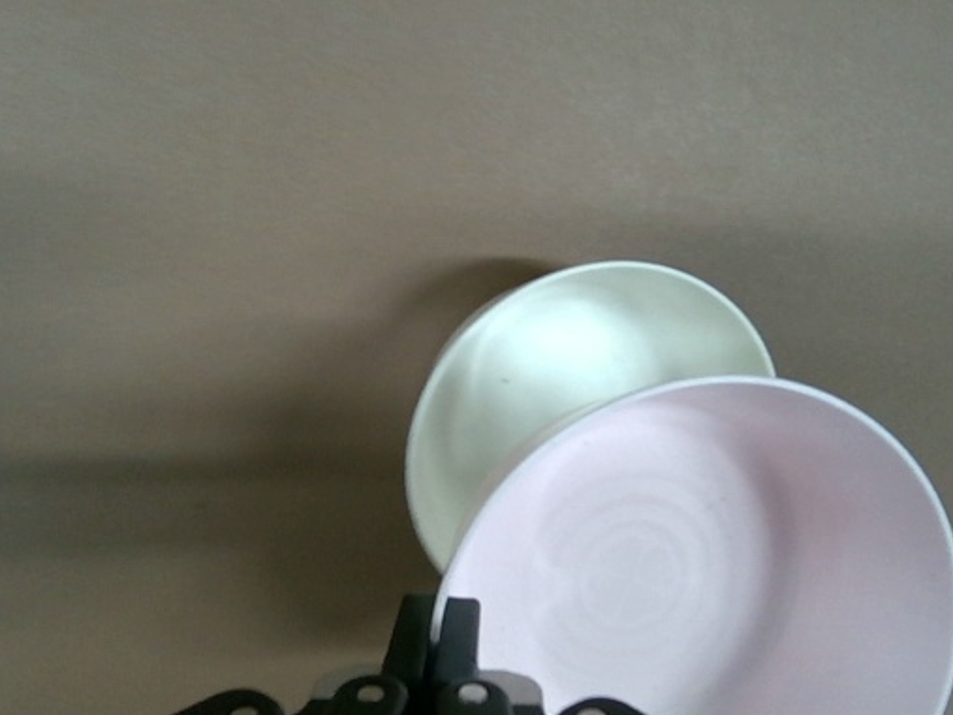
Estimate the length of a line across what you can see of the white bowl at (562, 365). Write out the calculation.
Real size ≈ 11.4 cm
Opposite edges: (405, 473), (714, 290)
Size in the image = √((714 - 405)² + (473 - 290)²) = 359 px
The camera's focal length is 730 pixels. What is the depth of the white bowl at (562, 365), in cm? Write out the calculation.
Depth = focal length · real size / size in the image = 730 · 11.4 / 359 = 23.2 cm
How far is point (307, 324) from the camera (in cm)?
22.9
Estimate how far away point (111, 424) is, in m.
0.225
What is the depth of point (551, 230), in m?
0.237
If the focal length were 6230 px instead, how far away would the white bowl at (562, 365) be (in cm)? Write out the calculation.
Depth = focal length · real size / size in the image = 6230 · 11.4 / 359 = 197.8 cm
